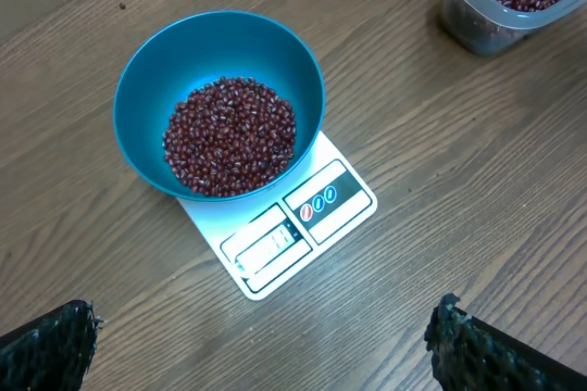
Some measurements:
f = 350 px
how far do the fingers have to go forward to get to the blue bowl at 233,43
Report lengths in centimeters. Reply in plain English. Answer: Along the gripper's pointing direction, the blue bowl at 233,43 lies ahead of the fingertips by 28.3cm.
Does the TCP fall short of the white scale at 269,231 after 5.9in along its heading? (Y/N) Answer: Y
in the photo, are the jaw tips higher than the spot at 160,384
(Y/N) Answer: Y.
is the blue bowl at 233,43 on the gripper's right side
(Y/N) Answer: N
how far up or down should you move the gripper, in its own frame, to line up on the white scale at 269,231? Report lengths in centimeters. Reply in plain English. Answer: The gripper's vertical error to the white scale at 269,231, expressed in its own frame, is 10.2cm down.
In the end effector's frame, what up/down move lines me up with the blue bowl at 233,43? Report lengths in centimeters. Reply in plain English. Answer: For the arm to point straight at the blue bowl at 233,43, its up/down shift in the tool frame is 5.6cm up.
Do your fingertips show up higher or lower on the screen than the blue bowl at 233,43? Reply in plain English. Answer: The fingertips are lower in the camera image.
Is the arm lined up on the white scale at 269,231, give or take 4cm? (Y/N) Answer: N
